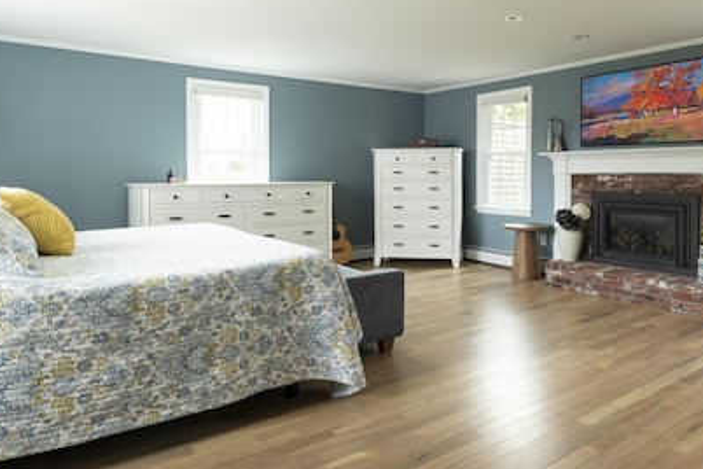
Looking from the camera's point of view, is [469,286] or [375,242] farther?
[375,242]

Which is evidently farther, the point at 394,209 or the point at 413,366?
the point at 394,209

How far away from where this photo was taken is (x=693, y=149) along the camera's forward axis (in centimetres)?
411

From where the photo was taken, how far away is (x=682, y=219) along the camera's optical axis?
4.32m

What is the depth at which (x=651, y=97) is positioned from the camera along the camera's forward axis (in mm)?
4456

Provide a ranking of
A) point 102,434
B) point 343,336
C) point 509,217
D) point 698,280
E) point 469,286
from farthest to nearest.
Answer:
point 509,217, point 469,286, point 698,280, point 343,336, point 102,434

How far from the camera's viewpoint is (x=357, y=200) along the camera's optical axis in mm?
6761

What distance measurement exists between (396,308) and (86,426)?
1670mm

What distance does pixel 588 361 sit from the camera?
304 centimetres

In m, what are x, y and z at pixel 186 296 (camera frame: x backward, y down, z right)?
(-2.34, 0.24, -0.66)

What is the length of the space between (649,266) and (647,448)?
299cm

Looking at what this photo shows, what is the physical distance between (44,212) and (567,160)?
4420mm

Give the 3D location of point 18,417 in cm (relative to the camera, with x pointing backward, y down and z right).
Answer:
(-208, 61, -112)

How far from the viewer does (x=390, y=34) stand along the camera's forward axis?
4.22 meters

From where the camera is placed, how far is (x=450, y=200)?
20.4 ft

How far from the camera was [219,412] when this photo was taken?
2687mm

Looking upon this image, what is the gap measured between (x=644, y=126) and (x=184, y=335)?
13.8 ft

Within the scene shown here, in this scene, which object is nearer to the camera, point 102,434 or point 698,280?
point 102,434

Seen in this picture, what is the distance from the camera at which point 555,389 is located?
268cm

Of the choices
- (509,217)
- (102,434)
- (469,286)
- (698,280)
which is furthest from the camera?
(509,217)

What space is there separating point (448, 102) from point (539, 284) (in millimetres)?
2750

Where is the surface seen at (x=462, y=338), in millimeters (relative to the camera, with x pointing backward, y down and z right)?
(-3557, 676, 742)

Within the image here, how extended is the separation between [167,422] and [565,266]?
3.71m
